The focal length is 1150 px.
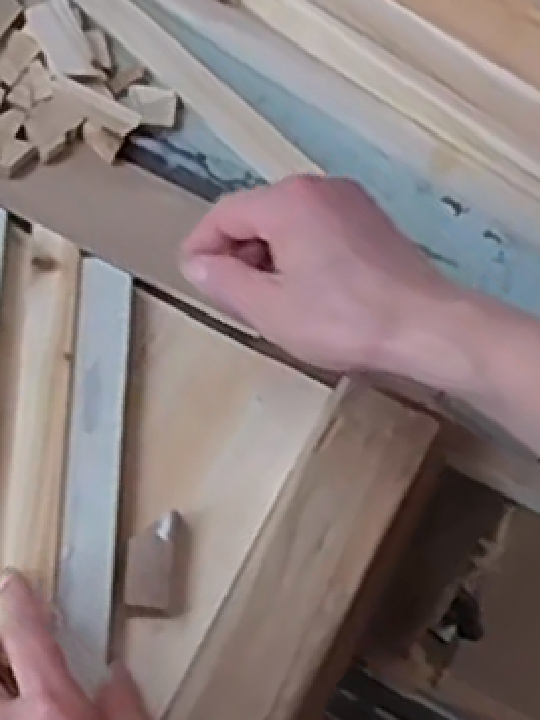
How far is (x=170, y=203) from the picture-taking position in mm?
694

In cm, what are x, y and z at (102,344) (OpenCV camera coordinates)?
(-8.9, -0.8, 60.5)

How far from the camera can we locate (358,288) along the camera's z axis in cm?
50.0

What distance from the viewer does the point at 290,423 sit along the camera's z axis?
626mm

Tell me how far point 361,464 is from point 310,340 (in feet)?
0.315

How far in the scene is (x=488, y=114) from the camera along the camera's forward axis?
0.703 meters

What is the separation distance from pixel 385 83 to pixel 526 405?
0.965ft

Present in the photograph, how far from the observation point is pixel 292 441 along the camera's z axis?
2.045ft

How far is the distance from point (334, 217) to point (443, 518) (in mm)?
375

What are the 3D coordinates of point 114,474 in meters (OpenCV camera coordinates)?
(-0.081, 0.059, 0.587)

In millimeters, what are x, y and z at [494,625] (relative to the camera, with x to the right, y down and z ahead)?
(272, 326, 1423)

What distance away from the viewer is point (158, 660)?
571mm

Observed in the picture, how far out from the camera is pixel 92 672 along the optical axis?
553mm

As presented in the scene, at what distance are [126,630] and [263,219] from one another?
21.5 cm

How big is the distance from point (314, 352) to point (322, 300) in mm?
26

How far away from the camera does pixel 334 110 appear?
71.9 centimetres

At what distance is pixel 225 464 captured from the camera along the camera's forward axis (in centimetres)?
61.8
